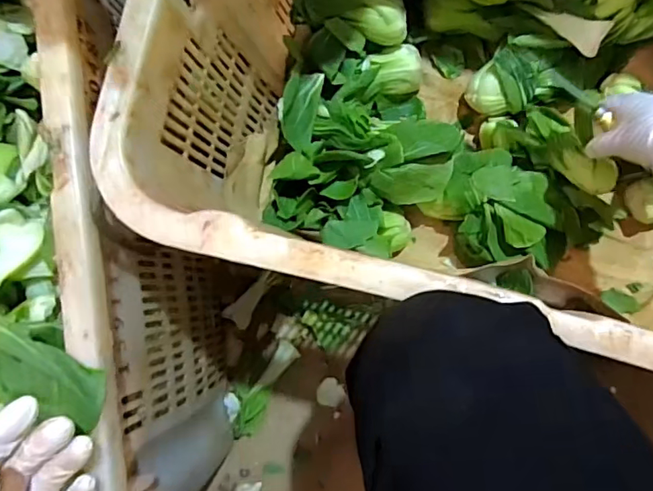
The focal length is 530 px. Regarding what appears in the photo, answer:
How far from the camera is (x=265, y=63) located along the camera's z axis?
59.0cm

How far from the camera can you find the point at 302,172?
0.543 meters

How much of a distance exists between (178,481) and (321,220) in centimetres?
27.8

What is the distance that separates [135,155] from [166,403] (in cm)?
23.5

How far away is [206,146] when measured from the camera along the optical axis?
0.502 m

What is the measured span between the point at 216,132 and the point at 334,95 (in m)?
0.171

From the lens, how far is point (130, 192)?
36.5 centimetres

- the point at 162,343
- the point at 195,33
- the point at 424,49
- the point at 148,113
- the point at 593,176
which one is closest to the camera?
the point at 148,113

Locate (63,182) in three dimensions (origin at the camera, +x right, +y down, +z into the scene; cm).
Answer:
(-17.7, -4.3, 37.3)

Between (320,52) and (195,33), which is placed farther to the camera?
(320,52)

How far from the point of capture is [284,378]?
2.290 ft

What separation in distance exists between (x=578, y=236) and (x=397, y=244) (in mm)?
223

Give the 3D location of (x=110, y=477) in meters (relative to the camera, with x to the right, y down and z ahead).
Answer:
(-0.137, 0.148, 0.356)

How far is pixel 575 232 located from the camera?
24.68 inches

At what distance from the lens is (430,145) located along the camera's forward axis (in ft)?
1.869

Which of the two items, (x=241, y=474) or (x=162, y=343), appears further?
(x=241, y=474)

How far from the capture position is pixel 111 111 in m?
0.373

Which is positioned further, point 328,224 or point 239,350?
point 239,350

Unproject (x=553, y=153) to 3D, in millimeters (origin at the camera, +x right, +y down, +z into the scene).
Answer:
(267, -108, 599)

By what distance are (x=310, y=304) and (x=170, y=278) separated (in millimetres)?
203

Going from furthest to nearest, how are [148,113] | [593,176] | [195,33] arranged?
[593,176] > [195,33] > [148,113]

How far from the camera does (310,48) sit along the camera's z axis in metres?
0.619

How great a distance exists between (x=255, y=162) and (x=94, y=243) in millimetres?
256
